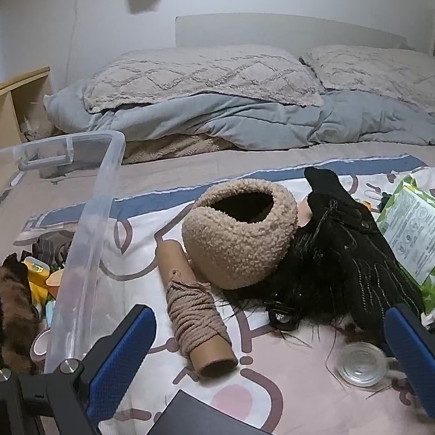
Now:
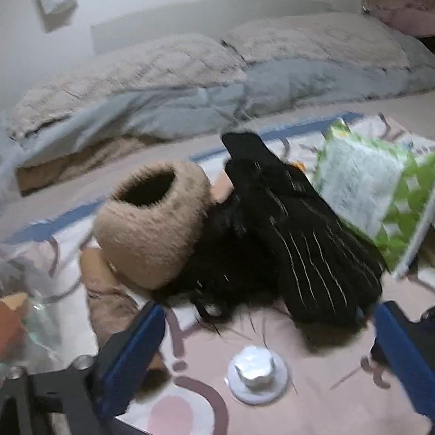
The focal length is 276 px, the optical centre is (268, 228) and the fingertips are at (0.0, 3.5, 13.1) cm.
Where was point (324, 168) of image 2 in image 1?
[389, 214]
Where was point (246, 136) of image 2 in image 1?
[326, 173]
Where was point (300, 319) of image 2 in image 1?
[352, 338]
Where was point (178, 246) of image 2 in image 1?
[267, 260]
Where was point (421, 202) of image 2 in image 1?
out of view
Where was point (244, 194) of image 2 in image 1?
[322, 223]
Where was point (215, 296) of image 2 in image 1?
[291, 307]
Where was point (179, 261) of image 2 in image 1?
[263, 273]
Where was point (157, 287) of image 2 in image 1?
[234, 289]
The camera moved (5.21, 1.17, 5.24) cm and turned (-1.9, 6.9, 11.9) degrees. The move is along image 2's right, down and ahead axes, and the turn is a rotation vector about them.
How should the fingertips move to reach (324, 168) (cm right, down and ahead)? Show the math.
Match in image 1: (389, 214)
Lens distortion: too large to triangulate
Depth ≈ 34.0 cm
Right of the camera ≈ 7.1 cm
Down from the camera ≈ -7.6 cm
Offset = (right, down, depth) - fingertips = (7.1, -7.6, 34.0) - (0.0, 3.5, 13.1) = (7.1, -11.1, 20.9) cm
Between the fingers? no
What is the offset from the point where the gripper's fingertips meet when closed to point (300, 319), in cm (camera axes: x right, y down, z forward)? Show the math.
Match in image 1: (352, 338)
Lens distortion: too large to triangulate
Depth ≈ 19.7 cm
Right of the camera ≈ 2.4 cm
Down from the camera ≈ 6.8 cm
Offset = (right, down, depth) - fingertips = (2.4, 6.8, 19.7) - (0.0, 3.5, 13.1) = (2.4, 3.3, 6.6) cm
Between the fingers? no
